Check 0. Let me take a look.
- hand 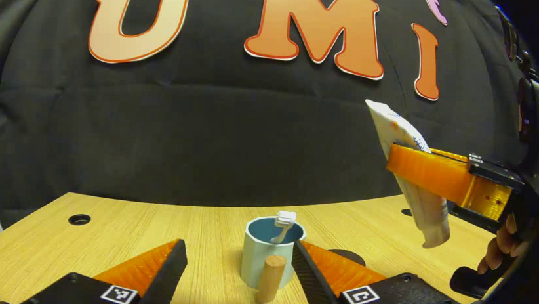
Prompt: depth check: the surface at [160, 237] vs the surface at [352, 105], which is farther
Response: surface at [352, 105]

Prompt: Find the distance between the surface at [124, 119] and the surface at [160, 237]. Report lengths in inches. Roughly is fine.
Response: 12

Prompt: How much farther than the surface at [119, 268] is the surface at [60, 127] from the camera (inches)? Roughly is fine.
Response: 11

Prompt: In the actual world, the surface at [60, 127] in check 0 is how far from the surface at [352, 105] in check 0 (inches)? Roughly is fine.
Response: 31

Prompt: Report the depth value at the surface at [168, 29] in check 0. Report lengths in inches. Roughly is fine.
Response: 14

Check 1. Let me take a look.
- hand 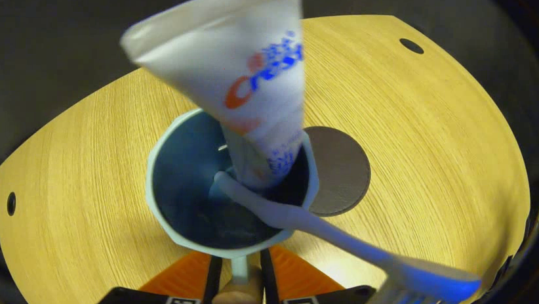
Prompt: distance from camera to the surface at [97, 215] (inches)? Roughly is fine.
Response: 9

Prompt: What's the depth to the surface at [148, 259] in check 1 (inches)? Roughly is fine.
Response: 8

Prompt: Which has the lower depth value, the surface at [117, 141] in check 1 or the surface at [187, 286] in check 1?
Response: surface at [187, 286] in check 1

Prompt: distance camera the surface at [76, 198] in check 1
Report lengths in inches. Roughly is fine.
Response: 9

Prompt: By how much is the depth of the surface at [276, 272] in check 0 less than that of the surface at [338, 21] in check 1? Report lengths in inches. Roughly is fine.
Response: 7

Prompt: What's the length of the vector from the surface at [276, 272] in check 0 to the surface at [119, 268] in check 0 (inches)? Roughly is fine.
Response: 6

